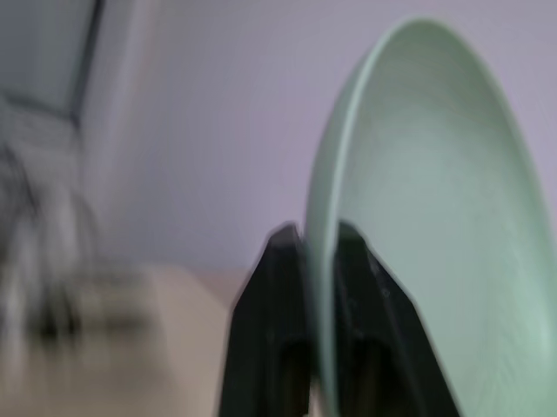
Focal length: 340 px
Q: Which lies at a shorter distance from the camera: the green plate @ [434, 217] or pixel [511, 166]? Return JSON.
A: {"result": "green plate @ [434, 217]"}
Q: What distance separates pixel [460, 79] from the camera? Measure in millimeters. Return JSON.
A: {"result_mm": 141}
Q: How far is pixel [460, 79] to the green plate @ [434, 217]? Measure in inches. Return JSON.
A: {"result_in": 2.3}
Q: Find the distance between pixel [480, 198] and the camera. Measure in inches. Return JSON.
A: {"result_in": 6.7}
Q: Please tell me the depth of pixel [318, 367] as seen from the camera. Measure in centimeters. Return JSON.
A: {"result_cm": 6.7}
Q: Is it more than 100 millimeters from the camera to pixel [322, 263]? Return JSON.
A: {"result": false}
